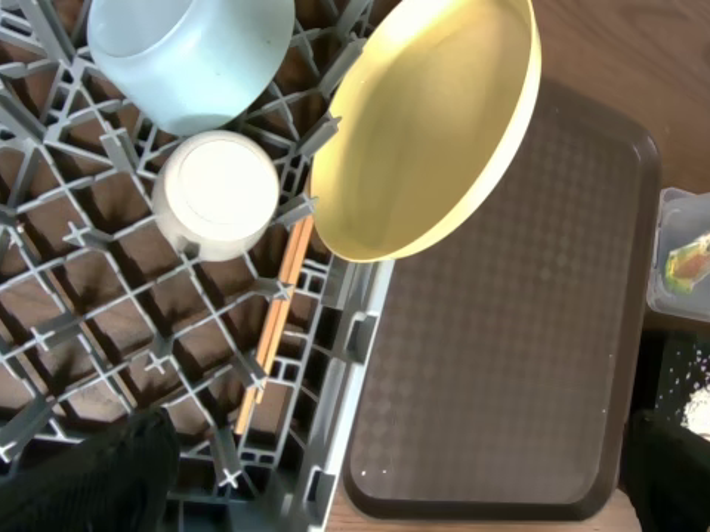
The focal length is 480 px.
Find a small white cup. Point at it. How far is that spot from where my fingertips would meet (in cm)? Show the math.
Where the fingertips would meet: pixel (389, 436), depth ≈ 9.5 cm
Small white cup: pixel (216, 195), depth ≈ 24.6 cm
Ahead = object depth - fingertip depth = 24.6 - 9.5 = 15.1 cm
Right of the fingertips ≈ -9.0 cm
Down from the fingertips ≈ -7.0 cm
Total distance = sqrt(ahead^2 + right^2 + down^2) = sqrt(15.1^2 + (-9.0)^2 + (-7.0)^2) = 18.9 cm
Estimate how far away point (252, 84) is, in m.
0.26
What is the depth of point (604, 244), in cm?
49.7
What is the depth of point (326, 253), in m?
0.37
